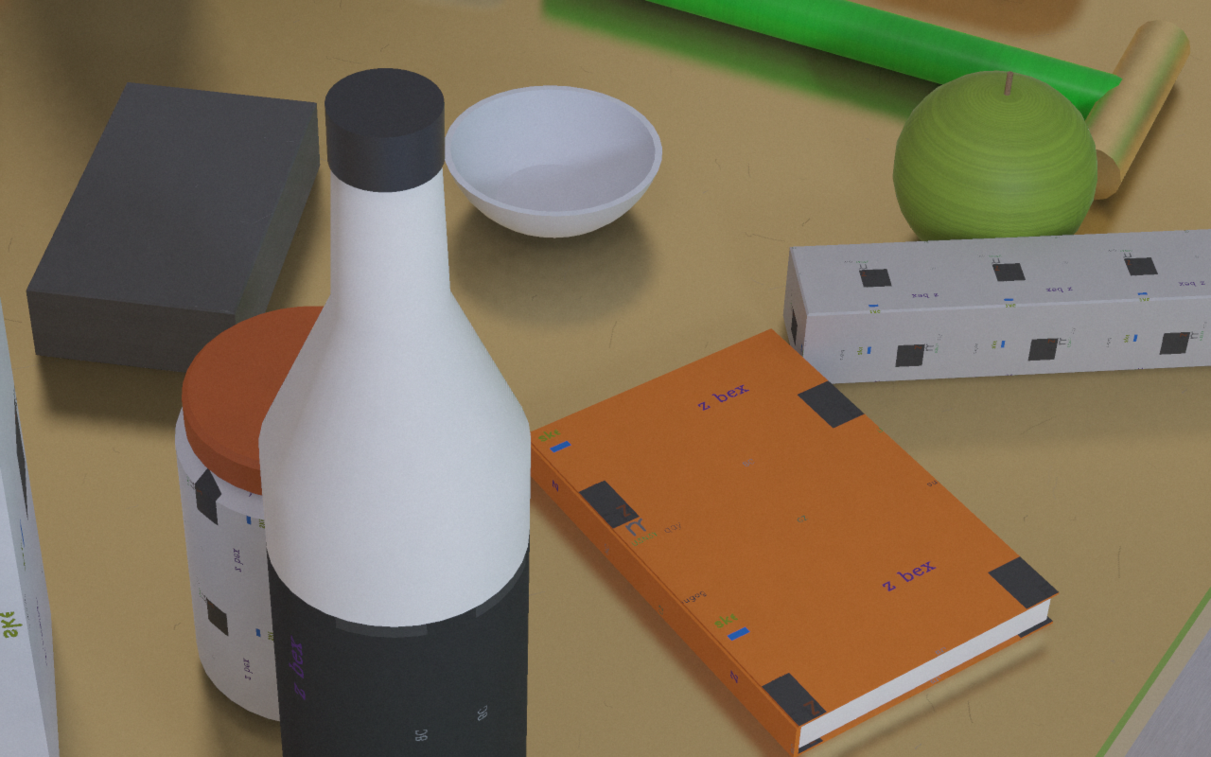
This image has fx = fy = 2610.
| the book at (787, 538) distance to camera | 95 centimetres |
| the bottle at (395, 471) distance to camera | 70 centimetres |
| the box at (174, 226) distance to camera | 104 centimetres |
| the bowl at (552, 159) distance to camera | 113 centimetres |
| the surface at (456, 695) distance to camera | 75 centimetres |
| the surface at (782, 395) distance to camera | 101 centimetres |
| camera depth of the surface at (273, 138) | 109 centimetres |
| depth to the surface at (244, 475) | 82 centimetres |
